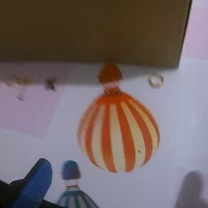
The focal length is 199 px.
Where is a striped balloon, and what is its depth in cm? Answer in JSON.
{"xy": [119, 137], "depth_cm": 14.1}
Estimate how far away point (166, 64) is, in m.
0.167
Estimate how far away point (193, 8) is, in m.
0.222
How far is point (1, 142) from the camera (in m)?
0.143
